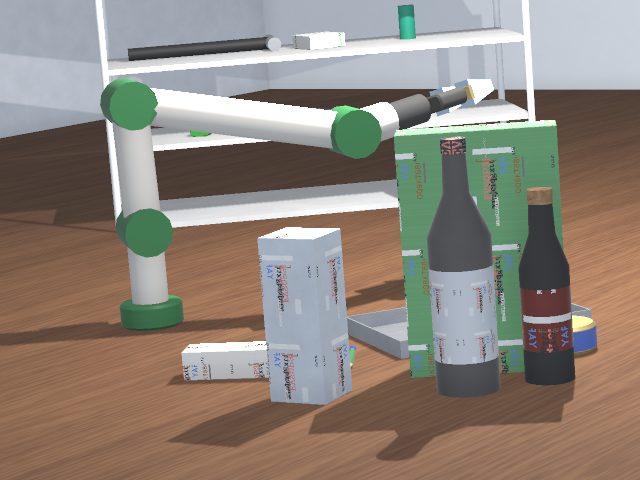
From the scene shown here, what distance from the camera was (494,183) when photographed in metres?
2.278

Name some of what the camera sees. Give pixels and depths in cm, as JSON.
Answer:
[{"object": "box", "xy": [305, 315], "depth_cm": 222.5}]

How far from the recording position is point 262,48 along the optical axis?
12.360 ft

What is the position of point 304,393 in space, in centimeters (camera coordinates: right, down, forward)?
(-1.8, 18.2, 224.5)

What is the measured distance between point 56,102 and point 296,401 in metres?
3.501

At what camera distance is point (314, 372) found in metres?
2.233

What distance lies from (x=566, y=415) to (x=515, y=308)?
0.224 metres

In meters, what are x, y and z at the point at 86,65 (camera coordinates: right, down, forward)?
(-0.702, -0.524, 5.704)

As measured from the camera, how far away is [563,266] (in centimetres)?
223.2

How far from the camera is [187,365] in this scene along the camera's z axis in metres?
2.403

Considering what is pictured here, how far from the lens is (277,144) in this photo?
4803 mm

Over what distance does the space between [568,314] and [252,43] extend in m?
1.645

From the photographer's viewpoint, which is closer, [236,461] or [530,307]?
[236,461]

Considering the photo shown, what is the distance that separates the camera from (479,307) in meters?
2.206

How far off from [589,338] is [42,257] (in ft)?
4.327

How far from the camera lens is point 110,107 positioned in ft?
8.730

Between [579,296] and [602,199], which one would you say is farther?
[602,199]

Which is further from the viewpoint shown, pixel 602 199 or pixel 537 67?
pixel 537 67
